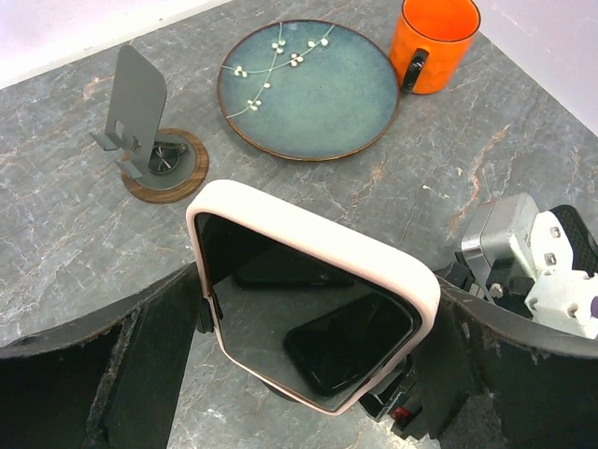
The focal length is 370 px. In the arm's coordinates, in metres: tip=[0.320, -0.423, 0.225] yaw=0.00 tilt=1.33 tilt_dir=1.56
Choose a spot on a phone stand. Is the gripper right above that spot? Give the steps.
Phone stand: pixel (163, 164)
Spot straight below the gripper: (300, 271)
Gap right in the image ≈ -0.140 m
Gap up in the image ≈ 0.179 m
Image right, in the arm's axes = (cos(yaw), sin(yaw)) = (cos(0.00), sin(0.00)) = (1.000, 0.000)
Image up, in the arm's axes = (-sin(yaw), cos(yaw)) = (0.000, 1.000)
Move = gap right × image right + gap up × image up = -0.140 × (1.000, 0.000) + 0.179 × (0.000, 1.000) = (-0.140, 0.179) m
New position = tip + move = (0.320, -0.423) + (-0.140, 0.179) = (0.180, -0.244) m
Distance to move = √((-0.140)² + 0.179²) = 0.227 m
Lined up (within 0.02 m)? 0.227 ≥ 0.02, so no
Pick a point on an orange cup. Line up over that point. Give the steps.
Orange cup: pixel (443, 19)
Spot straight below the gripper: (300, 271)
Gap right in the image ≈ 0.170 m
Gap up in the image ≈ 0.353 m
Image right, in the arm's axes = (cos(yaw), sin(yaw)) = (cos(0.00), sin(0.00)) = (1.000, 0.000)
Image up, in the arm's axes = (-sin(yaw), cos(yaw)) = (0.000, 1.000)
Move = gap right × image right + gap up × image up = 0.170 × (1.000, 0.000) + 0.353 × (0.000, 1.000) = (0.170, 0.353) m
New position = tip + move = (0.320, -0.423) + (0.170, 0.353) = (0.490, -0.070) m
Distance to move = √(0.170² + 0.353²) = 0.392 m
Lined up already (within 0.02 m)? 0.392 ≥ 0.02, so no
